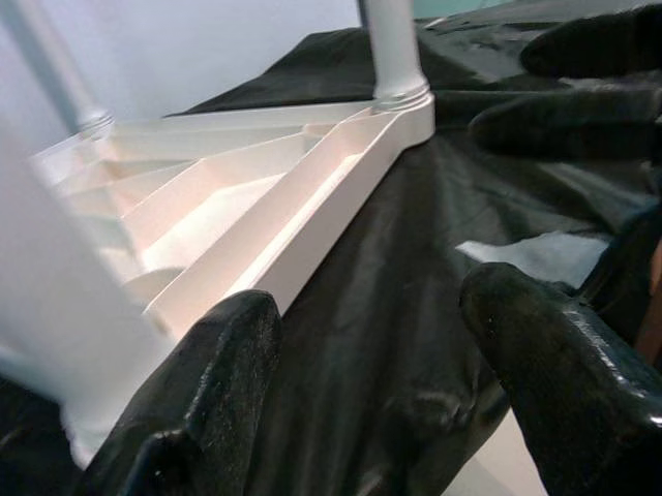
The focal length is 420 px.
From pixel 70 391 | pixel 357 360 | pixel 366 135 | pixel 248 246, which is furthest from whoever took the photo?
pixel 366 135

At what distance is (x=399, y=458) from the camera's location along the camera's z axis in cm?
17.4

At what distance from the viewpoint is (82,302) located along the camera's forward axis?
0.141 m

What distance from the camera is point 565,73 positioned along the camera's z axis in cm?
20.8

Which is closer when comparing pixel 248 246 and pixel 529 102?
pixel 529 102

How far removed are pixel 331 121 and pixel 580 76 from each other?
25.9 cm

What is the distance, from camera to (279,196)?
0.326m

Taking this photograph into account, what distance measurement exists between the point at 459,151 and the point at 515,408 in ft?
1.049

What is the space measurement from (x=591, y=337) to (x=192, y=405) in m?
0.062

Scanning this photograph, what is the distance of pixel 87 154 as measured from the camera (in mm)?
561

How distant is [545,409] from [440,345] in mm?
139

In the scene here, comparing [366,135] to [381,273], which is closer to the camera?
[381,273]

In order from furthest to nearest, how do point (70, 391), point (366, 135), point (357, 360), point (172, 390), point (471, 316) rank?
point (366, 135) → point (357, 360) → point (70, 391) → point (471, 316) → point (172, 390)

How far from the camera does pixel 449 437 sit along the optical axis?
0.181 m

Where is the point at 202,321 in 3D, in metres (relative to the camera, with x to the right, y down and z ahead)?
(-0.026, 0.015, 0.081)

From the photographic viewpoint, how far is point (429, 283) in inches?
9.65

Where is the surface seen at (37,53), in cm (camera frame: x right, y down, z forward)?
(-45.1, -29.0, 61.8)

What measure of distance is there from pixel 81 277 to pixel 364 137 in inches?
11.59

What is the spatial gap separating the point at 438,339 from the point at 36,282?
17.0 centimetres

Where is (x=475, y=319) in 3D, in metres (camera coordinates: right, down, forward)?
(0.032, 0.017, 0.099)

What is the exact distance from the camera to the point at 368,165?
34.2 centimetres

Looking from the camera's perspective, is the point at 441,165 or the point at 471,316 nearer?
the point at 471,316

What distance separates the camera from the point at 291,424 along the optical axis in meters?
0.189
